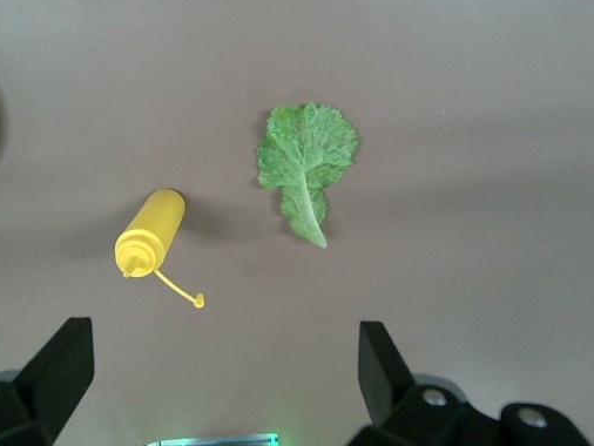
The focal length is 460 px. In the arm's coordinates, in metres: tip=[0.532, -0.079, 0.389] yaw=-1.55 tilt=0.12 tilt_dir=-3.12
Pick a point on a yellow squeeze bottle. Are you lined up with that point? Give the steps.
Yellow squeeze bottle: pixel (143, 245)
Where the gripper would land: (246, 138)
Error right in the image ≈ -0.095 m
Error up in the image ≈ -0.072 m
Image right, in the arm's axes = (cos(yaw), sin(yaw)) = (cos(-1.55), sin(-1.55)) = (0.021, -1.000)
Image up, in the arm's axes = (-sin(yaw), cos(yaw)) = (1.000, 0.021)
Move = error right × image right + error up × image up = -0.095 × (0.021, -1.000) + (-0.072) × (1.000, 0.021) = (-0.074, 0.093) m
Target = tip + move = (0.532, -0.079) + (-0.074, 0.093) = (0.458, 0.014) m
Distance to move = √((-0.074)² + 0.093²) = 0.119 m
Lined up (within 0.02 m)? 0.119 ≥ 0.02, so no
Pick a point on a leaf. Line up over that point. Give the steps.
Leaf: pixel (308, 147)
Where the gripper would land: (246, 138)
Error right in the image ≈ 0.071 m
Error up in the image ≈ -0.007 m
Image right, in the arm's axes = (cos(yaw), sin(yaw)) = (cos(-1.55), sin(-1.55)) = (0.021, -1.000)
Image up, in the arm's axes = (-sin(yaw), cos(yaw)) = (1.000, 0.021)
Move = error right × image right + error up × image up = 0.071 × (0.021, -1.000) + (-0.007) × (1.000, 0.021) = (-0.006, -0.071) m
Target = tip + move = (0.532, -0.079) + (-0.006, -0.071) = (0.526, -0.150) m
Distance to move = √((-0.006)² + (-0.071)²) = 0.071 m
Lined up before the move (within 0.02 m)? 0.071 ≥ 0.02, so no
